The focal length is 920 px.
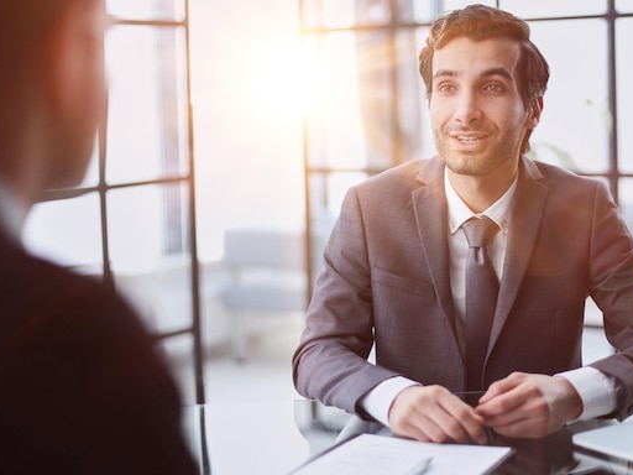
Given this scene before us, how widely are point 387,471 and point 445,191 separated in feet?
2.63

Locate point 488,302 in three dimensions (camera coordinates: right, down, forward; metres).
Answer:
(0.34, 0.13, 1.81)

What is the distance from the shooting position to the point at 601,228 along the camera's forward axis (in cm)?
182

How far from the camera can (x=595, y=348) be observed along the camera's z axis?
478 centimetres

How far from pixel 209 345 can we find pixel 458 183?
12.8 ft

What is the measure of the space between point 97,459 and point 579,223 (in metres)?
1.34

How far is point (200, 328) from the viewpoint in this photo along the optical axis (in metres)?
3.41

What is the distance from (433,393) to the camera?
1.42 metres

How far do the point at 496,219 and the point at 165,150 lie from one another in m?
3.25

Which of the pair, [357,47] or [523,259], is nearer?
[523,259]

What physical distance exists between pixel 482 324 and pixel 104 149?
5.31 feet

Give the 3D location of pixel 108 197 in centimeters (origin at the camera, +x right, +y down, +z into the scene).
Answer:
(-69, -13, 310)

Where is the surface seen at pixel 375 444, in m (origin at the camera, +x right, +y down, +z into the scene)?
(0.09, 0.30, 1.36)

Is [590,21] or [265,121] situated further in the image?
[265,121]

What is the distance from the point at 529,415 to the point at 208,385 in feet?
11.4

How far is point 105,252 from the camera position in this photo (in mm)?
3021

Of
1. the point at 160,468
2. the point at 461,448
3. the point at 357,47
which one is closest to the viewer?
the point at 160,468

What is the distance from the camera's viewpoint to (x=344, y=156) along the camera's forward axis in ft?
13.5

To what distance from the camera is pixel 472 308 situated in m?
1.82

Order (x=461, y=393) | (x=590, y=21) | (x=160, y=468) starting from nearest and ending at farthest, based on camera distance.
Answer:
(x=160, y=468) → (x=461, y=393) → (x=590, y=21)

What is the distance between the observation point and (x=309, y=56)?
145 inches

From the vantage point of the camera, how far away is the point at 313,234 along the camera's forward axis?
3.74 metres

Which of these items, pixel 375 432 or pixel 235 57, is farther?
pixel 235 57
